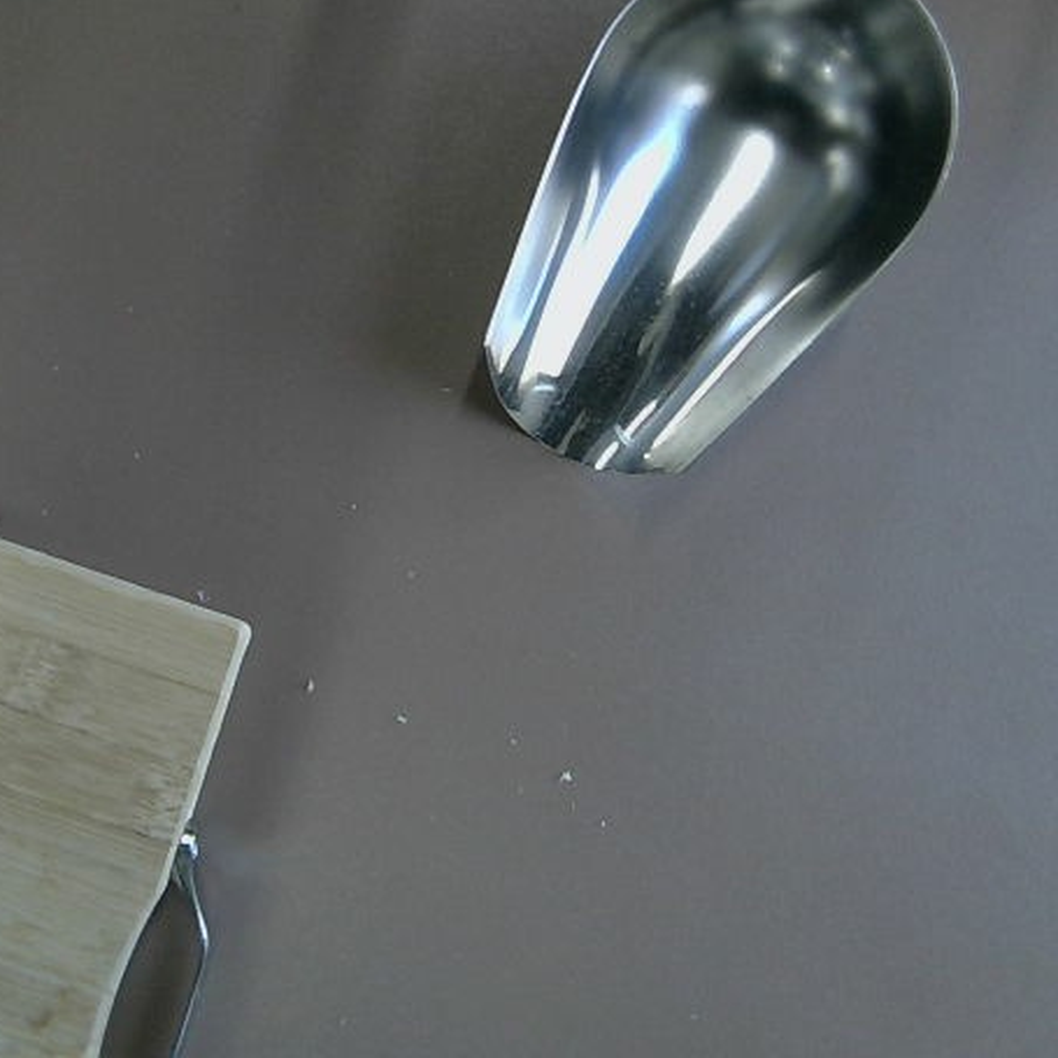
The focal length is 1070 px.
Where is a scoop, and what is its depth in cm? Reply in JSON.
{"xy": [752, 149], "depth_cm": 30.0}
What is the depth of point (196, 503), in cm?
32.5
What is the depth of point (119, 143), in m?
0.327
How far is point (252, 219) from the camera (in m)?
0.326
